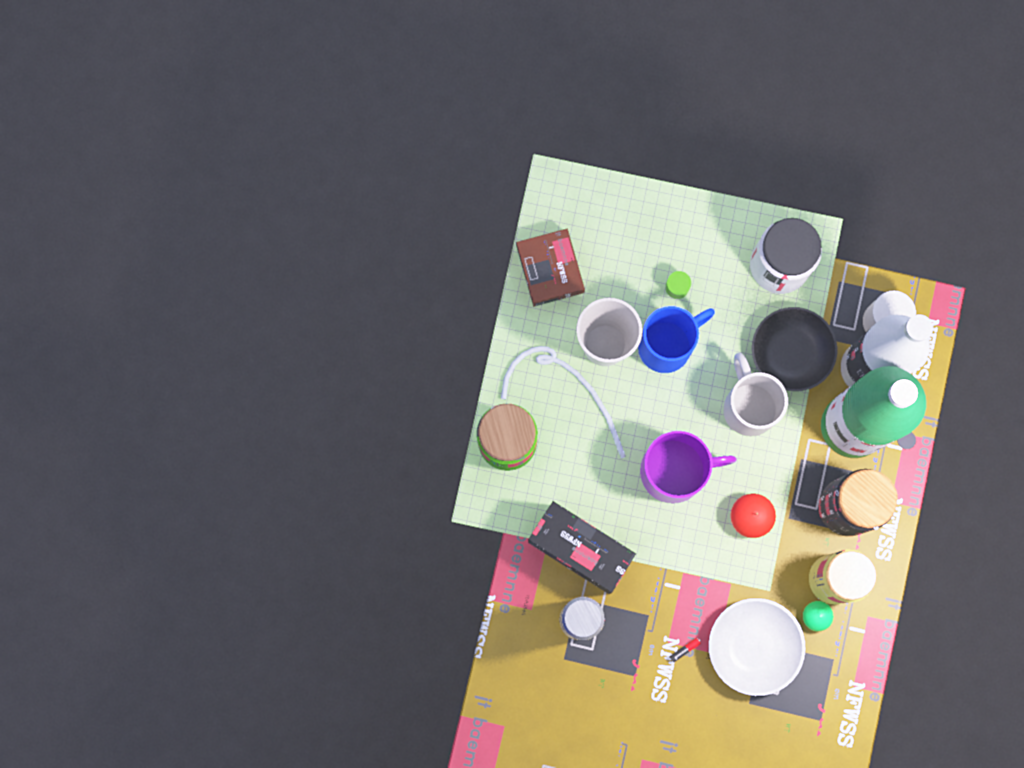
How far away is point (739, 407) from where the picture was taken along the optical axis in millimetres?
2313

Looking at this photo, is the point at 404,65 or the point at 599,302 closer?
the point at 599,302

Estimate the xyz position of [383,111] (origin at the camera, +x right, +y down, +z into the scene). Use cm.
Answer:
(-22.9, -48.6, 307.2)

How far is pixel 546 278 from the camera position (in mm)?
2316

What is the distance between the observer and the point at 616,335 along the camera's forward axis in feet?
7.639

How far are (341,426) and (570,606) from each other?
94.2 cm

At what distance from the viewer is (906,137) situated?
3.059 metres

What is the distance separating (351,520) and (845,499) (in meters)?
1.071

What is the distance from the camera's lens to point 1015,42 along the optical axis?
10.119 feet

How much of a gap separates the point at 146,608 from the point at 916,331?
4.923 ft

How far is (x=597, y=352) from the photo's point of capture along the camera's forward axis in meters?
2.325

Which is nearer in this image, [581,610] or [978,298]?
[581,610]

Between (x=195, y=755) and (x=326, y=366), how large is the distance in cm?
69.7

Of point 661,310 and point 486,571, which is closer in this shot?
point 661,310

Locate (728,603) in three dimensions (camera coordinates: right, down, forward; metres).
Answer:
(0.286, 0.290, 2.279)

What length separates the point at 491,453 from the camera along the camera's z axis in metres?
2.196

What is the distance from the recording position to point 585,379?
7.624 feet
